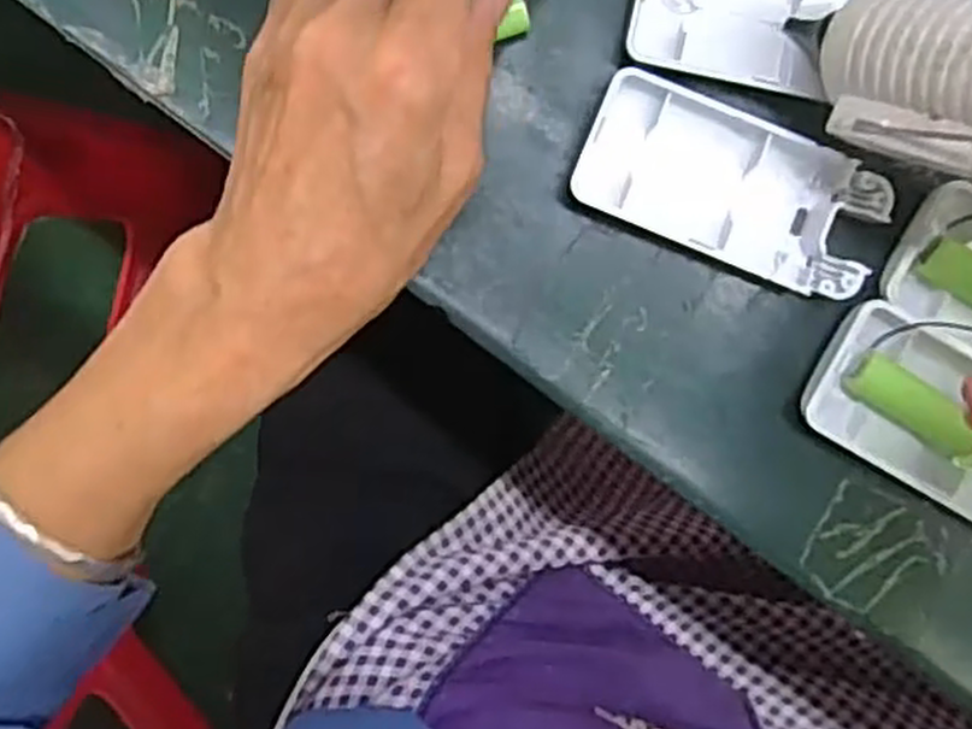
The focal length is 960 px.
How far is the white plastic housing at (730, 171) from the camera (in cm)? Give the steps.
Endpoints: (581, 150), (872, 271)
True size ≈ 10.0 cm
Size in pixels = sqrt((872 - 581)^2 + (271 - 150)^2) = 315 px
Distance = focal length * true size / size in pixels = 960 * 10.0 / 315 = 30.5 cm
